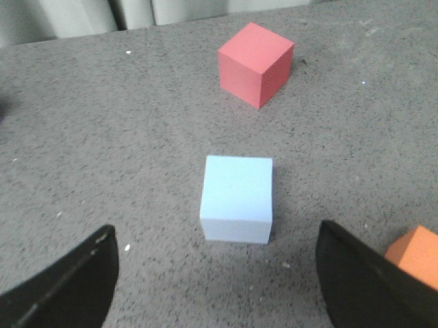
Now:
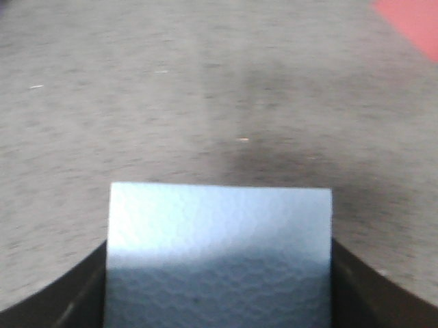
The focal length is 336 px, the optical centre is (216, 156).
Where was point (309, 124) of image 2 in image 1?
[183, 153]
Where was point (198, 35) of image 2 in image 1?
[113, 117]
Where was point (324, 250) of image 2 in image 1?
moved
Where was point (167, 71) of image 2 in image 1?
[95, 138]
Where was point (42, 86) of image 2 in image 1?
[17, 158]
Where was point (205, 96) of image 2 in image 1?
[118, 148]
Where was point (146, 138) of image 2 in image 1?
[81, 177]
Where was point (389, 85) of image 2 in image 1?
[229, 125]
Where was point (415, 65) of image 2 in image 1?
[243, 112]
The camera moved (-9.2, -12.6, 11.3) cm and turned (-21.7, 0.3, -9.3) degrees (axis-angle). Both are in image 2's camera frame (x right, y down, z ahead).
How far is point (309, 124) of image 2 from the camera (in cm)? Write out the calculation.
Same point in image 1: (183, 153)
Lens distortion: small
With the camera's turn undone = (183, 153) rotated by (21.7, -0.3, 9.3) degrees = (190, 13)
Parallax in x = 190 - 309 = -119 px
Pixels from centre = 190 - 216 = -26 px
Depth = (focal length · move right - pixels from centre · move ahead) / parallax = (336 · (-9.2) - (-26) · 11.3) / (-119) = (-3091.2 - (-293.8)) / (-119) = -2797.4 / (-119) = 23.5 cm
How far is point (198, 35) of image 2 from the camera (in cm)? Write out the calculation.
Same point in image 1: (113, 117)
Lens distortion: small
With the camera's turn undone = (113, 117) rotated by (21.7, -0.3, 9.3) degrees = (117, -45)
Parallax in x = 117 - 198 = -81 px
Pixels from centre = 117 - 216 = -99 px
Depth = (focal length · move right - pixels from centre · move ahead) / parallax = (336 · (-9.2) - (-99) · 11.3) / (-81) = (-3091.2 - (-1118.7)) / (-81) = -1972.5 / (-81) = 24.4 cm
